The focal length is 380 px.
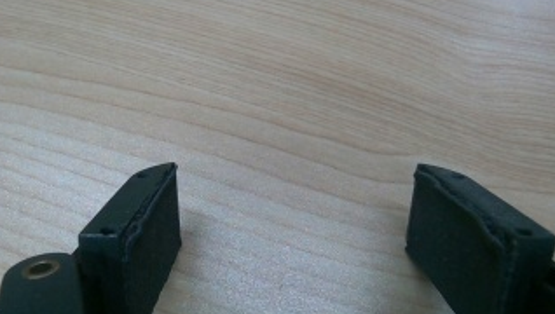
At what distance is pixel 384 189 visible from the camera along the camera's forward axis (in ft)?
0.381

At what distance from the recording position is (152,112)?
5.04 inches

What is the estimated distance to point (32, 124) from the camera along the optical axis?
0.124 meters

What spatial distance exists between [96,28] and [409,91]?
4.80 inches

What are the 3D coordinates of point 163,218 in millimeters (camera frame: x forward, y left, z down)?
(78, 24, 13)

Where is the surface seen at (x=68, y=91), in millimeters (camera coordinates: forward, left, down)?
(131, 74, -23)

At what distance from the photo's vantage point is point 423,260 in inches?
3.77

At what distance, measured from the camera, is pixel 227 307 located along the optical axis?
97 mm

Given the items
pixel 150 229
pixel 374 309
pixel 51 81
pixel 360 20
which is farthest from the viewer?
pixel 360 20

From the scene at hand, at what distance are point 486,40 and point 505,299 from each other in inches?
4.67

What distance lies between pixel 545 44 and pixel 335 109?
0.090m

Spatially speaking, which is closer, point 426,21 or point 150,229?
point 150,229

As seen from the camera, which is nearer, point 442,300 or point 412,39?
point 442,300

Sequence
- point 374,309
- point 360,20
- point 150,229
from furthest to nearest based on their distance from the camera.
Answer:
point 360,20, point 374,309, point 150,229

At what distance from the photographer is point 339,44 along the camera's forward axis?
0.147 m

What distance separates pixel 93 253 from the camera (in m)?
0.061

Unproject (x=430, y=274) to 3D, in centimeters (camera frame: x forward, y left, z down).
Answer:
(9.0, -3.6, 2.8)

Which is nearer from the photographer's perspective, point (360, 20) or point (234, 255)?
point (234, 255)

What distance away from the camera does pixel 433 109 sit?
0.133 m

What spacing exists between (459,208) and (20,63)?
0.501 ft

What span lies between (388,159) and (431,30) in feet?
0.213

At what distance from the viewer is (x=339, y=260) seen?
0.343 ft

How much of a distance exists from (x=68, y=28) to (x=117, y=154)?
0.216 ft
